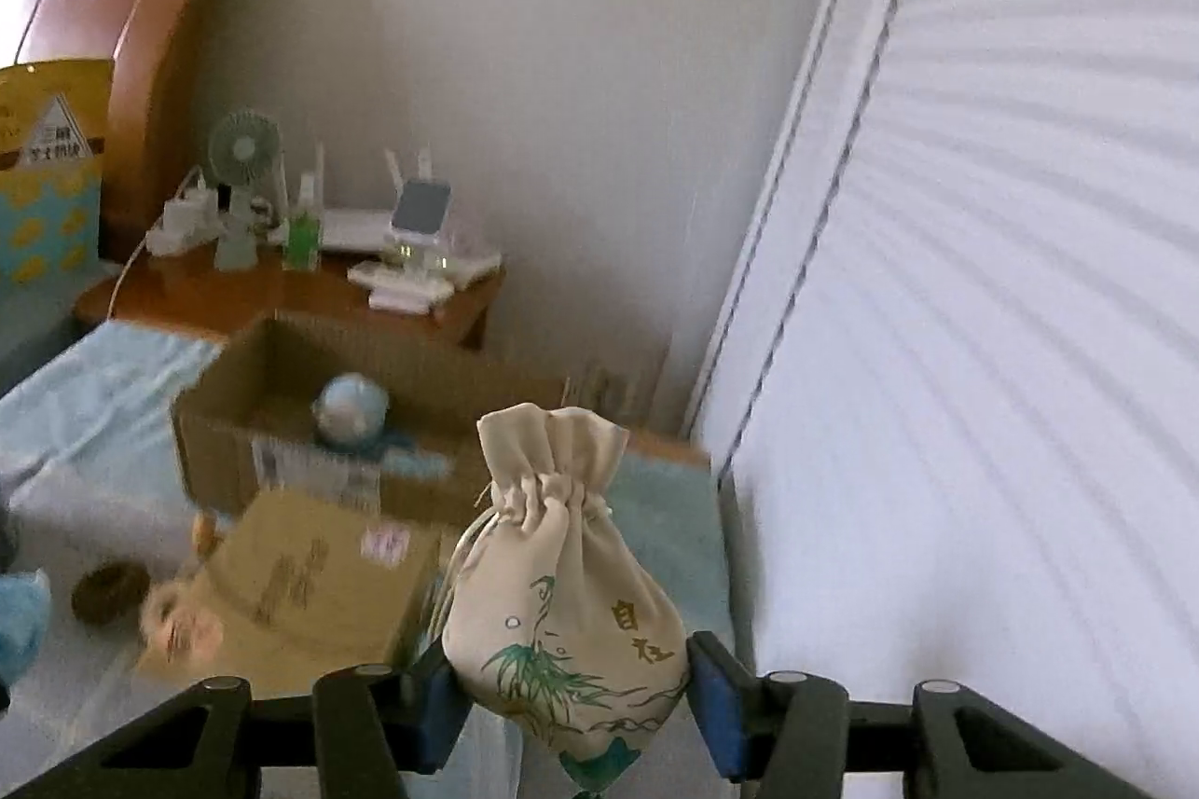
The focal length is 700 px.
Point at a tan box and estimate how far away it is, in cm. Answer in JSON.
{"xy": [226, 446], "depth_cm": 34.8}
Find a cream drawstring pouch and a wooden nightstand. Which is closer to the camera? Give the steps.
Cream drawstring pouch: pixel (558, 631), depth ≈ 12.1 cm
Wooden nightstand: pixel (179, 295), depth ≈ 72.3 cm
Compare the depths: 12.1 < 72.3
Closer to the camera: cream drawstring pouch
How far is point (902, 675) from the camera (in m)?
0.23
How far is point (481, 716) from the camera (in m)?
0.27
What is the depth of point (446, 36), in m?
0.84
